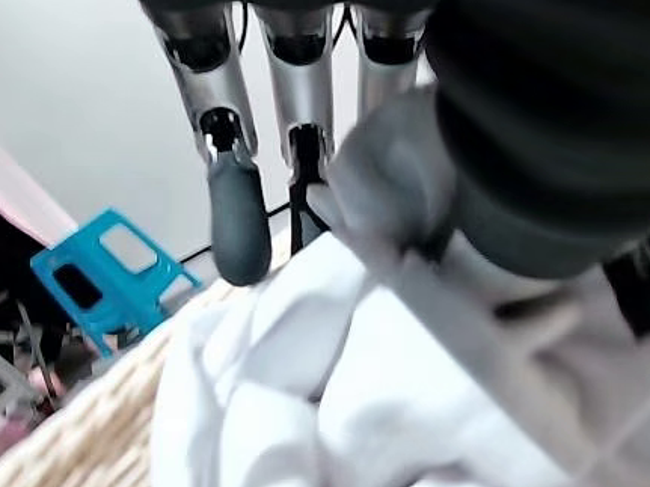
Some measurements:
am i right that the surface at <294, 192> is further from camera than the surface at <484, 186>
Answer:
yes
Work out how far the surface at <579, 359> is from the camera's viewpoint. Answer in centimetres. Round it.
Answer:
10 cm
Work out how far the surface at <190, 459> is from the camera's viewpoint. Answer in centimetres. Round it.
Answer:
9 cm
Looking at this photo, would you say the surface at <546, 183> is nearer to the camera than the surface at <294, 196>?
Answer:
yes
